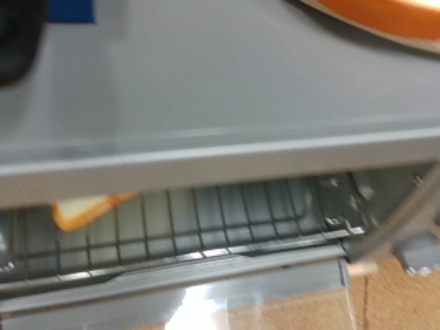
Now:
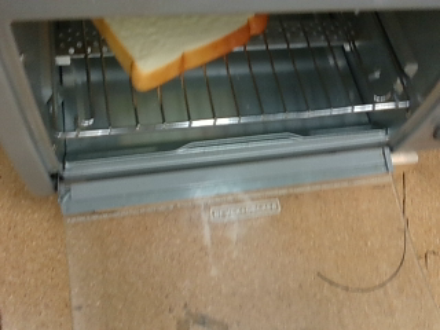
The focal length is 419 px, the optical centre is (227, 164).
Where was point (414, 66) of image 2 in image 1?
[369, 190]
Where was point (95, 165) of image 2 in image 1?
[18, 302]
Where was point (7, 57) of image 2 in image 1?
out of view
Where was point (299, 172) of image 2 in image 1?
[249, 291]
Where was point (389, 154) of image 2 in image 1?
[346, 266]
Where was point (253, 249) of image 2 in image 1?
out of view
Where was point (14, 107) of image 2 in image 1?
out of view
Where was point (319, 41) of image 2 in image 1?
hidden
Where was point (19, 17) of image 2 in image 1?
out of view
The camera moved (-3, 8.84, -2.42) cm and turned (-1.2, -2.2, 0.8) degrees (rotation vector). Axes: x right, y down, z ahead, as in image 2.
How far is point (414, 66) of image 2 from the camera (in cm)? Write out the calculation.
Same point in image 1: (369, 190)
Lens distortion: small
With the camera's turn undone = (369, 190) rotated by (1.2, 2.2, -0.8) degrees = (387, 179)
Shift in y = 179 - 66 = 113 px
Pixels from centre = 179 - 164 = 15 px
Depth = (focal length × move down - pixels from centre × move ahead) / shift = (419 × 8.84 - 15 × (-2.42)) / 113 = (3703.96 - (-36.3)) / 113 = 3740.26 / 113 = 33.1 cm
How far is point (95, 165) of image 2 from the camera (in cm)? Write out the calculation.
Same point in image 1: (18, 302)
Lens distortion: small
With the camera's turn undone = (18, 302) rotated by (1.2, 2.2, -0.8) degrees = (41, 293)
Shift in y = 293 - 165 = 128 px
Pixels from centre = 293 - 164 = 129 px
Depth = (focal length × move down - pixels from centre × move ahead) / shift = (419 × 8.84 - 129 × (-2.42)) / 128 = (3703.96 - (-312.18)) / 128 = 4016.14 / 128 = 31.4 cm
